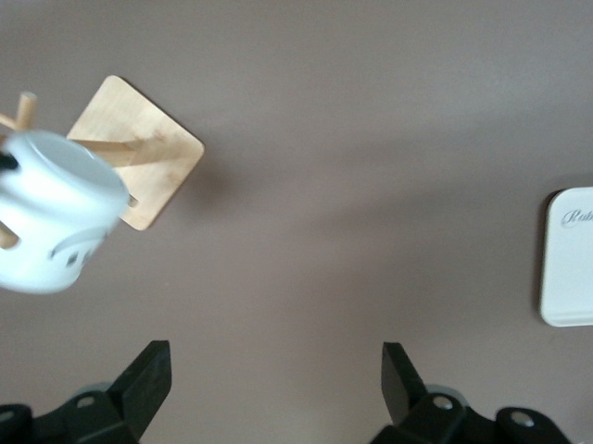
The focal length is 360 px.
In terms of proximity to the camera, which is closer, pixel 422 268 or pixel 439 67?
pixel 439 67

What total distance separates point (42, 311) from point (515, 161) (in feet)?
2.487

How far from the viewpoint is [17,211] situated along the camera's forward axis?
228 mm

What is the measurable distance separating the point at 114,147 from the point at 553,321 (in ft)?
2.293

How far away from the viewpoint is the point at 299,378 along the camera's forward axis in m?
0.588

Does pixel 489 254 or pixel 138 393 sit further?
pixel 489 254

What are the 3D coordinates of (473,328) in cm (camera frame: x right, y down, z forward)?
(28.2, 16.7, 57.6)

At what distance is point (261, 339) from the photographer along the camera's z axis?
0.573m

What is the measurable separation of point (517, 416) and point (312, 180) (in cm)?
44.8

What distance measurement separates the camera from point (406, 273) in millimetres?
556

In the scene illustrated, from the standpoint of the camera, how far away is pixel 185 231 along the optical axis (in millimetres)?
537

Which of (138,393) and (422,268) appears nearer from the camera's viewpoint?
(138,393)

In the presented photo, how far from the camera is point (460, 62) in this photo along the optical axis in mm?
498

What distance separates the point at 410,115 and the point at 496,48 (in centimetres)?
14.6

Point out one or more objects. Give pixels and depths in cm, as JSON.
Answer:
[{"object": "cup", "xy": [57, 217], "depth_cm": 23.8}]

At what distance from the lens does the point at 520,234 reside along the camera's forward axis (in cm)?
54.8

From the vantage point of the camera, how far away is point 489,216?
1.777 ft

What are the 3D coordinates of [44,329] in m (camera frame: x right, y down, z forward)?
(-0.403, 0.165, 0.563)
